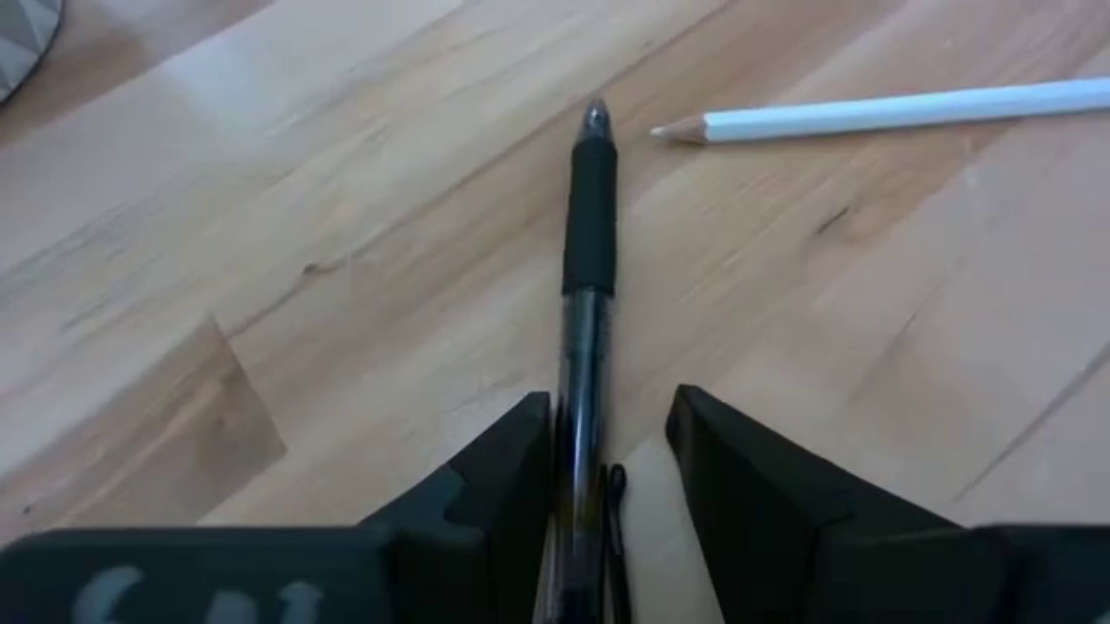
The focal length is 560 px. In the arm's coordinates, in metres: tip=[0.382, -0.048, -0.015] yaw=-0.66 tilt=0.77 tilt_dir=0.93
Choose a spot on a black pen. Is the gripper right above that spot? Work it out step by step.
Black pen: at (592, 215)
Where the gripper would land: (612, 415)
Gap right in the image ≈ -0.003 m
Gap up in the image ≈ 0.043 m
Image right, in the arm's axes = (cos(yaw), sin(yaw)) = (cos(-0.66), sin(-0.66)) = (0.790, -0.613)
Image up, in the arm's axes = (-sin(yaw), cos(yaw)) = (0.613, 0.790)
Move = gap right × image right + gap up × image up = -0.003 × (0.790, -0.613) + 0.043 × (0.613, 0.790) = (0.024, 0.036) m
New position = tip + move = (0.382, -0.048) + (0.024, 0.036) = (0.406, -0.012) m
Length of the move = √(0.024² + 0.036²) = 0.043 m
Lined up (within 0.02 m)? 0.043 ≥ 0.02, so no
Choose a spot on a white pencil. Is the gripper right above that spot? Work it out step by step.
White pencil: at (1050, 97)
Where the gripper would land: (612, 415)
Gap right in the image ≈ 0.105 m
Gap up in the image ≈ 0.072 m
Image right, in the arm's axes = (cos(yaw), sin(yaw)) = (cos(-0.66), sin(-0.66)) = (0.790, -0.613)
Image up, in the arm's axes = (-sin(yaw), cos(yaw)) = (0.613, 0.790)
Move = gap right × image right + gap up × image up = 0.105 × (0.790, -0.613) + 0.072 × (0.613, 0.790) = (0.127, -0.007) m
New position = tip + move = (0.382, -0.048) + (0.127, -0.007) = (0.509, -0.055) m
Length of the move = √(0.127² + (-0.007)²) = 0.127 m
Lined up (within 0.02 m)? 0.127 ≥ 0.02, so no
